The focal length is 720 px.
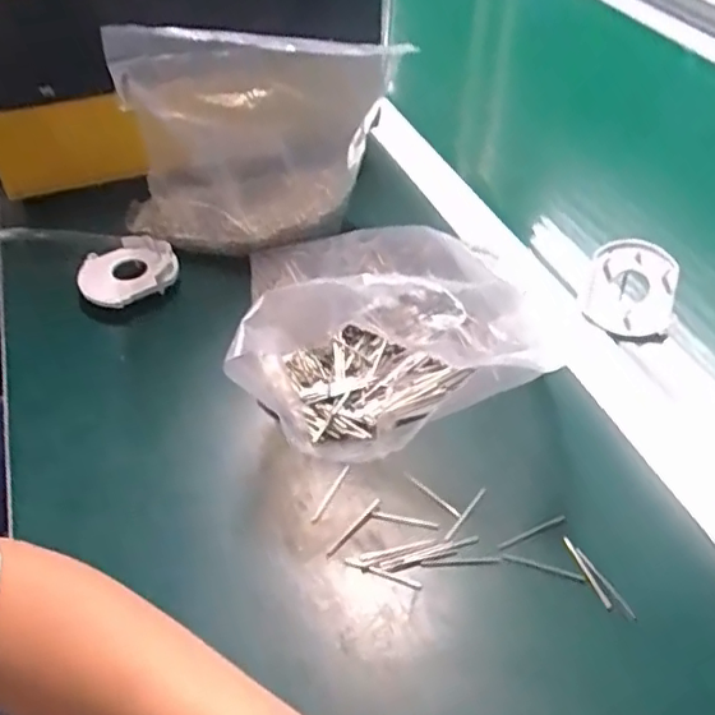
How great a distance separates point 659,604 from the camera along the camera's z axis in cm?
34.7

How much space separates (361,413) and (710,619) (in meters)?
0.212

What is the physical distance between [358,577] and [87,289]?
0.960 ft

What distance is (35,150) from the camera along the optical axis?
609 mm

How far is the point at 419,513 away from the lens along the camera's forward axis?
0.390 meters

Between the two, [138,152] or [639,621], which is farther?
[138,152]

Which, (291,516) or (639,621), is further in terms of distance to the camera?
(291,516)

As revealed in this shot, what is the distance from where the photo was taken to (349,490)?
40.5 centimetres

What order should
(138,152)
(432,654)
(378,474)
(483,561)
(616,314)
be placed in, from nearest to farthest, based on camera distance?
(432,654) → (483,561) → (378,474) → (616,314) → (138,152)

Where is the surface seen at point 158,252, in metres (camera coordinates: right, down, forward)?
(-0.147, -0.078, 0.532)

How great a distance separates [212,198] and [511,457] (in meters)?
0.313

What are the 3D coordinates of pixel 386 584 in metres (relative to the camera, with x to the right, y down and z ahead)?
(0.014, 0.114, 0.361)

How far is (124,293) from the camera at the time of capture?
1.647 feet

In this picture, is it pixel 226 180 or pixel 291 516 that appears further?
pixel 226 180

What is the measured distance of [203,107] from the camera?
1.479ft

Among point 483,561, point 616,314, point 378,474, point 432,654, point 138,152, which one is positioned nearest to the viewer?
point 432,654

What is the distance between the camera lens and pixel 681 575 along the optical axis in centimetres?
34.8

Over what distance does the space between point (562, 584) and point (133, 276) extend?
35.4cm

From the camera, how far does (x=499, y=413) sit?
1.367ft

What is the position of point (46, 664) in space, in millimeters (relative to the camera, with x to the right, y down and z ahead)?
(-114, 113, 263)

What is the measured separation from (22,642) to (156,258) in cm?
31.8

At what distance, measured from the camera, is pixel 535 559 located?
37.3 centimetres

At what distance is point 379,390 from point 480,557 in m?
0.123
